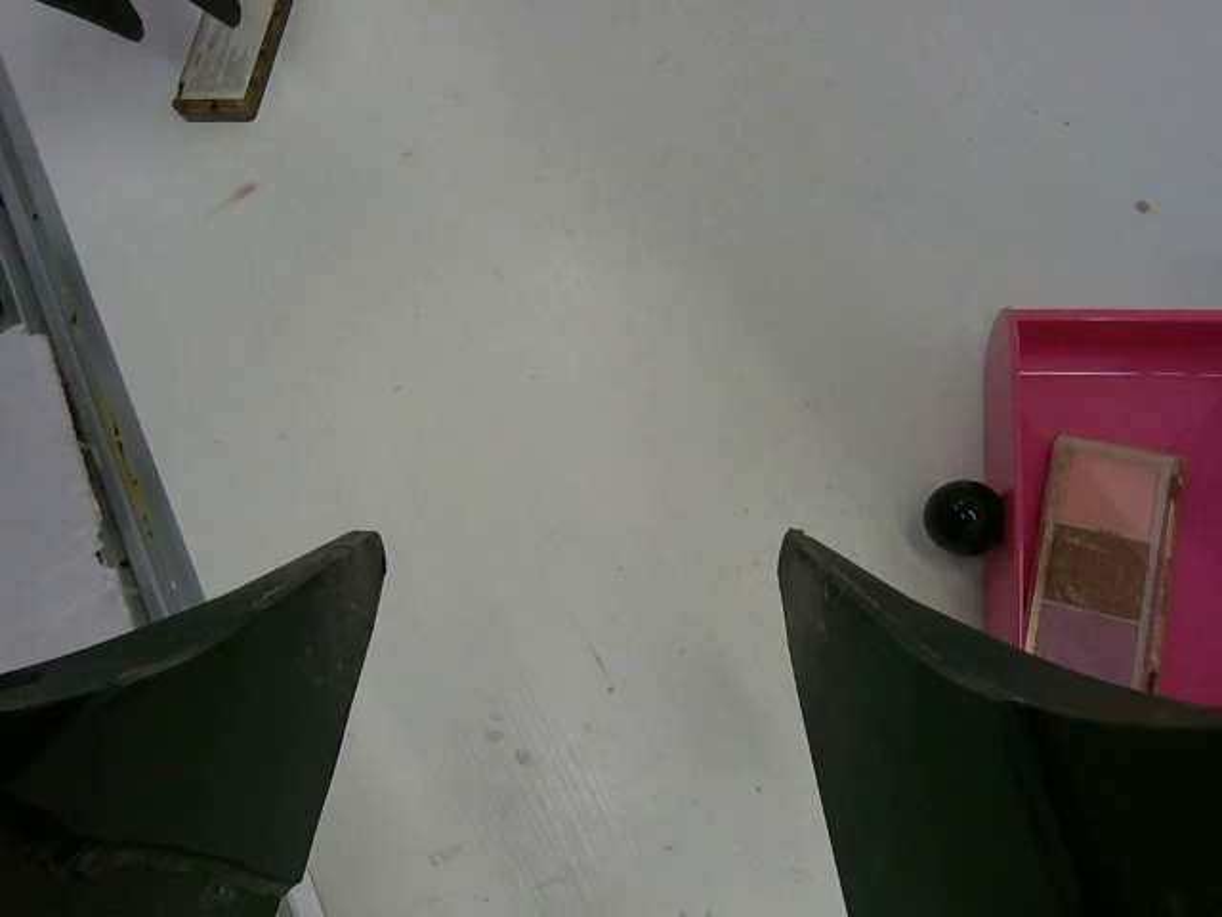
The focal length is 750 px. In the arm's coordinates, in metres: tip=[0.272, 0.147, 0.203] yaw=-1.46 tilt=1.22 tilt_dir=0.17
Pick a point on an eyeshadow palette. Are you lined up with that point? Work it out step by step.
Eyeshadow palette: pixel (1104, 558)
Where the gripper would land if it went straight down: (662, 644)
Gap right in the picture ≈ 0.172 m
Gap up in the picture ≈ 0.029 m
Picture right, in the arm's axes = (cos(yaw), sin(yaw)) = (cos(-1.46), sin(-1.46)) = (0.111, -0.994)
Picture up, in the arm's axes = (-sin(yaw), cos(yaw)) = (0.994, 0.111)
Move = gap right * picture right + gap up * picture up = 0.172 * (0.111, -0.994) + 0.029 * (0.994, 0.111) = (0.048, -0.168) m
Goal = tip + move = (0.272, 0.147) + (0.048, -0.168) = (0.320, -0.021) m
Distance to move = sqrt(0.048^2 + (-0.168)^2) = 0.175 m
Lined up (within 0.02 m)? 0.175 >= 0.02, so no
